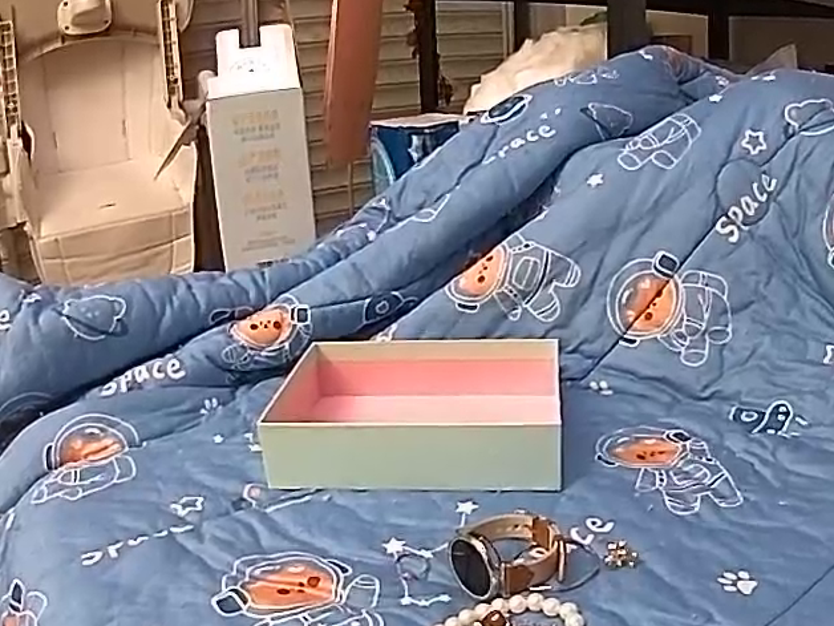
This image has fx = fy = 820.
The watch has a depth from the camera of 430 mm.
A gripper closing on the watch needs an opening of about 65 mm.
